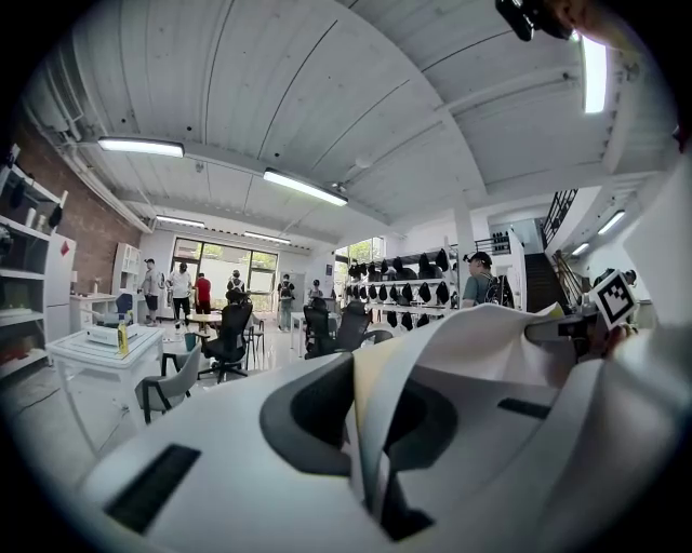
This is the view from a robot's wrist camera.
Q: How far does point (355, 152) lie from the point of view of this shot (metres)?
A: 1.702 metres.
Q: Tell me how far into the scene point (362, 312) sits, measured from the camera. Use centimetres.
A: Its depth is about 196.7 centimetres.
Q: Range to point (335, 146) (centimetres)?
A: That's 160.8 centimetres.
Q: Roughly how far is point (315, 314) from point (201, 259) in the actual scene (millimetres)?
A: Roughly 4091 millimetres.
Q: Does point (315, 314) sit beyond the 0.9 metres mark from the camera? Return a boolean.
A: true
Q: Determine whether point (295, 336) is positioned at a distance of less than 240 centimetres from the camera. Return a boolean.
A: false
